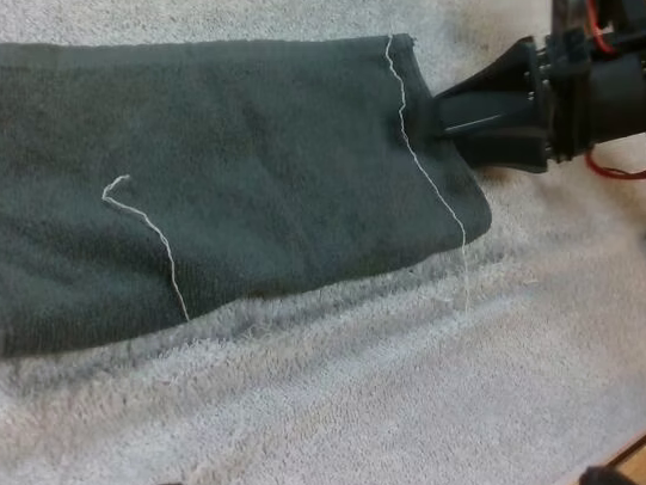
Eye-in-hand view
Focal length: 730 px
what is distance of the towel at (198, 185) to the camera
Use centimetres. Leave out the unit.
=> 36.8
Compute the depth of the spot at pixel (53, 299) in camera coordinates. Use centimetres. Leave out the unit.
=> 31.5
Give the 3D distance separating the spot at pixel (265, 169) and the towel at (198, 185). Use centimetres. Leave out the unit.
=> 4.1
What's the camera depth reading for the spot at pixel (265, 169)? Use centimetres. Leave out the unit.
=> 39.2
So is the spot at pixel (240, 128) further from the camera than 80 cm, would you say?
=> No
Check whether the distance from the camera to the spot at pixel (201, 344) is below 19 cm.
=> No
